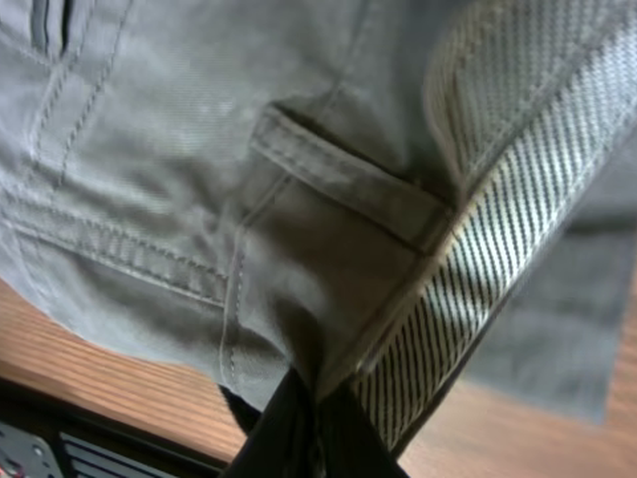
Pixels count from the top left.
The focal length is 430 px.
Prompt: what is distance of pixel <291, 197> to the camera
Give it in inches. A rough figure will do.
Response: 6 in

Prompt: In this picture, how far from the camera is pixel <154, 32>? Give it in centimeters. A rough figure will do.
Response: 13 cm

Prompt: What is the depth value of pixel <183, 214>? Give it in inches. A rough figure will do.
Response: 6 in

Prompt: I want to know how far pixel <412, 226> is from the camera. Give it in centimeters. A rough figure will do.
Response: 13 cm

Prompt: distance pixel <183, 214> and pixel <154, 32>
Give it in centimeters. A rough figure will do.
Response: 6 cm

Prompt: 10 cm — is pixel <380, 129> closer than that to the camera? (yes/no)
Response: no

